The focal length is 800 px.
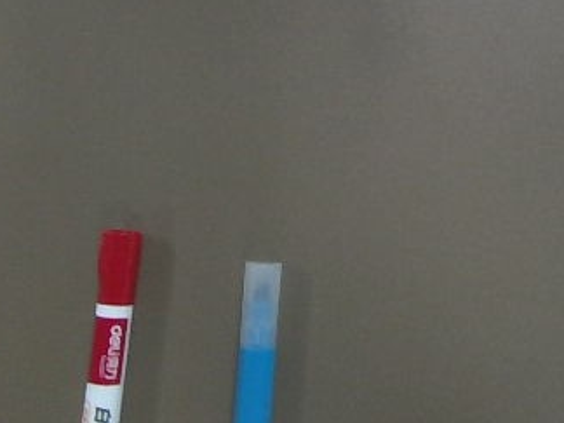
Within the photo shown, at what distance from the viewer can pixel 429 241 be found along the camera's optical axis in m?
0.344

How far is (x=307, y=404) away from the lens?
35.2 centimetres

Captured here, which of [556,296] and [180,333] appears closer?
[556,296]

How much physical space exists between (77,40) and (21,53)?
1.00 inches

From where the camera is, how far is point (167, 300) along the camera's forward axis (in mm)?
360

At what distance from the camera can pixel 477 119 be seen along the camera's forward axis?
341 mm

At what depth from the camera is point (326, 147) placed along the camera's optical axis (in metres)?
0.350

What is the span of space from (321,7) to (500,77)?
8.5 centimetres

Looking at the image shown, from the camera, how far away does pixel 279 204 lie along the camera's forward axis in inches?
13.89

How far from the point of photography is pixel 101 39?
362 mm

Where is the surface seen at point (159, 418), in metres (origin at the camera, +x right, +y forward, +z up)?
(-0.051, 0.361, -0.088)

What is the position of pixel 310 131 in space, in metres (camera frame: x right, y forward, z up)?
(0.013, 0.351, 0.035)

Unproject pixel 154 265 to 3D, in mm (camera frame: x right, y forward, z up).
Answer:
(-55, 360, -23)

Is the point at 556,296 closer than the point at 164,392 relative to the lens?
Yes

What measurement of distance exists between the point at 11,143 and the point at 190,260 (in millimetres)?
95

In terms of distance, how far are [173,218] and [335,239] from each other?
0.233 ft

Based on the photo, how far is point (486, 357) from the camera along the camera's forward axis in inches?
13.46

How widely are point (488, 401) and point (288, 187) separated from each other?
0.125m

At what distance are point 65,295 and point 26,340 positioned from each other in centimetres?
2.5

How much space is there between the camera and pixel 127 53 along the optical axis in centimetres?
36.1

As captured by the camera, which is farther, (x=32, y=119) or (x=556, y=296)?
(x=32, y=119)
